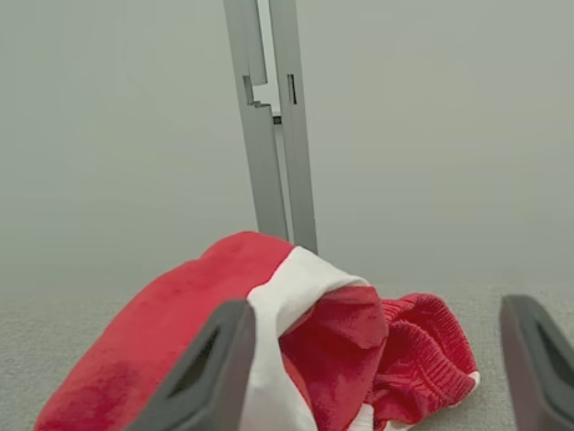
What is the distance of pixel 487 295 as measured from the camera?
0.456 metres

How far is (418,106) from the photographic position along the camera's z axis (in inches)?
28.44

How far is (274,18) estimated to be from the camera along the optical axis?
73.0cm

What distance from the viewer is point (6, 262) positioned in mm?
920

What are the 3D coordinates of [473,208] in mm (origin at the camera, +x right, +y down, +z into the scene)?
(231, -8, 747)

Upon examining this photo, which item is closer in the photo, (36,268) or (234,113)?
(234,113)

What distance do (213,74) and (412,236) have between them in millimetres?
315

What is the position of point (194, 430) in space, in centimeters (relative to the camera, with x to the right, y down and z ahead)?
(-1.2, 2.9, 8.3)

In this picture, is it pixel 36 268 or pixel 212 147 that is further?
pixel 36 268

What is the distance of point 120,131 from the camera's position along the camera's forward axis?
0.815 metres

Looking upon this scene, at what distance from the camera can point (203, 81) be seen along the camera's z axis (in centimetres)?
77.0

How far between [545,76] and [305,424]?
0.580 m

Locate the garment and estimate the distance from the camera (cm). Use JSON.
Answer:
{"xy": [305, 358], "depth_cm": 25.6}

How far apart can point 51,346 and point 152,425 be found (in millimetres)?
393

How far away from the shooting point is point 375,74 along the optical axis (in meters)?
0.722

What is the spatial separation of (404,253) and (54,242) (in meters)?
0.485

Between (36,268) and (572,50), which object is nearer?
(572,50)

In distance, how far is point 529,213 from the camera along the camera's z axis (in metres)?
0.733
